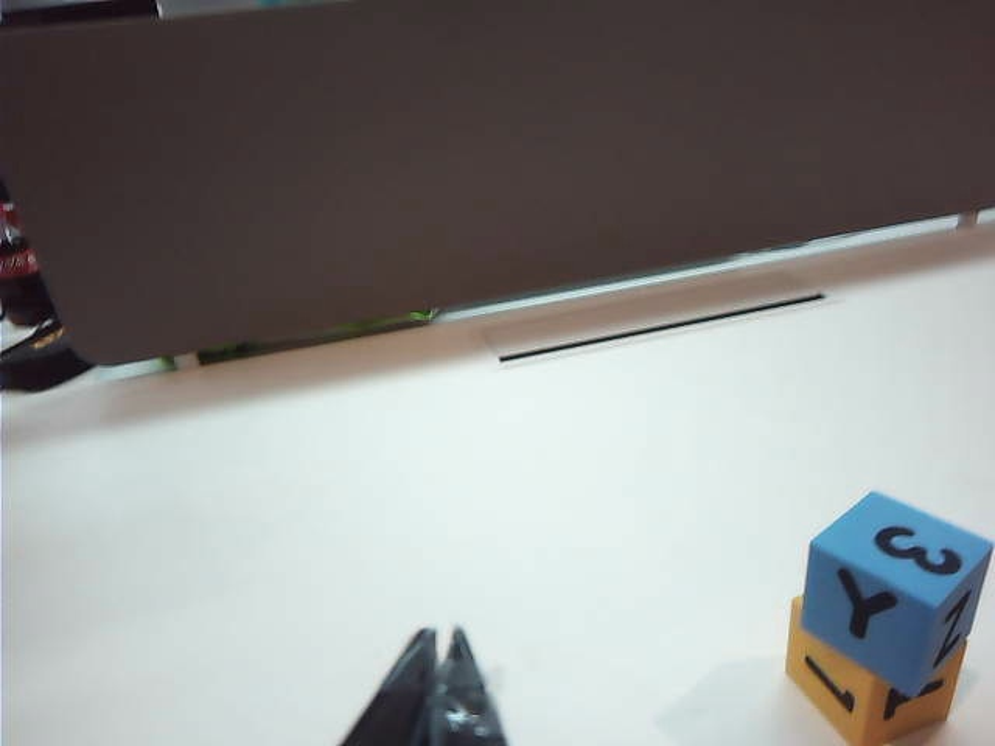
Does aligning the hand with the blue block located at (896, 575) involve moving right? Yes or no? Yes.
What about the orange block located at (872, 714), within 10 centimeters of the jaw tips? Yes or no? No.
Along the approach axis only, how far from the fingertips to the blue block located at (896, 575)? Approximately 13.6 centimeters.
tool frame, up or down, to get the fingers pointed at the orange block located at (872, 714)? Down.
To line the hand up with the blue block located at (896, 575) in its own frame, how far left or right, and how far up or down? 15.4 centimeters to the right, then 11.8 centimeters down.
